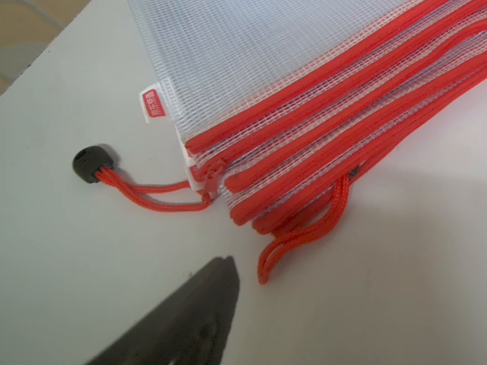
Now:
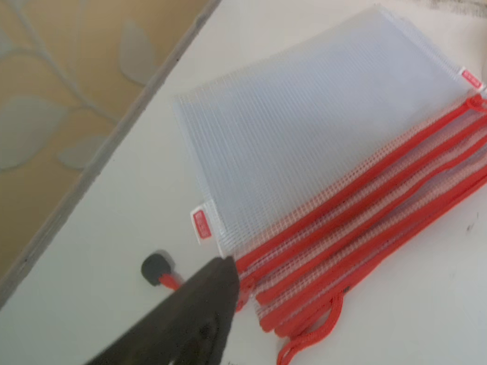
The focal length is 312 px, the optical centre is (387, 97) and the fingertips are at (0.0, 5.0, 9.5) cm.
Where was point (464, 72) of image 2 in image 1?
out of view
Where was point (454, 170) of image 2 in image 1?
out of view
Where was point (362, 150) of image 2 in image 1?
[365, 15]
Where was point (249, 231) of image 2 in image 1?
[217, 107]
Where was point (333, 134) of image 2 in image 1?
[328, 5]
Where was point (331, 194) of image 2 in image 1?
[326, 60]
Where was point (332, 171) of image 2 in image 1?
[328, 39]
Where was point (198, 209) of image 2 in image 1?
[149, 88]
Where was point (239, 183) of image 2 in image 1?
[204, 60]
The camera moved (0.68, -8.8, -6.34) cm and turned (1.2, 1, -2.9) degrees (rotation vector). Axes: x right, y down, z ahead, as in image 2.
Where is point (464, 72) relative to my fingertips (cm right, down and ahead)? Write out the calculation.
Same point in image 1: out of view, so can't triangulate
Estimated depth ≈ 31.2 cm
Right of the camera ≈ 7.7 cm
Down from the camera ≈ -2.3 cm
From the fingertips = (right, down, depth) − fingertips = (7.7, -2.3, 31.2) − (0.0, 5.0, 9.5) = (7.7, -7.3, 21.7) cm
Would closing now pinch that exact spot? no
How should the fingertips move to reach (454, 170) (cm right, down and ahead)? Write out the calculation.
Same point in image 1: out of view, so can't triangulate
Estimated depth ≈ 25.6 cm
Right of the camera ≈ 5.5 cm
Down from the camera ≈ 5.6 cm
From the fingertips = (right, down, depth) − fingertips = (5.5, 5.6, 25.6) − (0.0, 5.0, 9.5) = (5.5, 0.6, 16.1) cm
Would closing now pinch that exact spot? no
